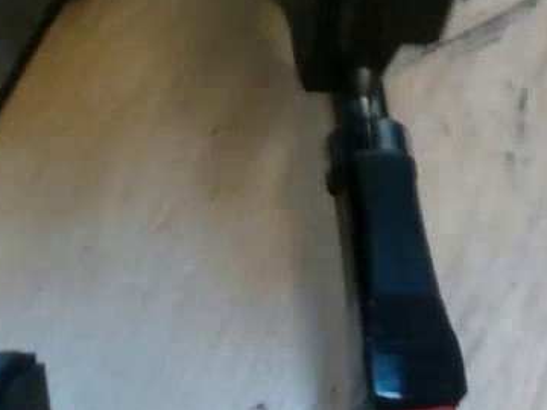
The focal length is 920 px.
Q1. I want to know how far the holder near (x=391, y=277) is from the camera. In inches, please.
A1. 8.9 inches

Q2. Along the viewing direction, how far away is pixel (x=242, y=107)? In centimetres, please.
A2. 33.9 centimetres

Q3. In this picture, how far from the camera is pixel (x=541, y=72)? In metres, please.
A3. 0.351 metres

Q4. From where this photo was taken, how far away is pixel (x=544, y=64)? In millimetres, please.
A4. 352 millimetres

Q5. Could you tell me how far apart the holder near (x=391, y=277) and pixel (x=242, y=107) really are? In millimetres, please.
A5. 132 millimetres

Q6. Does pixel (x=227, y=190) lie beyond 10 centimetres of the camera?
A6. yep

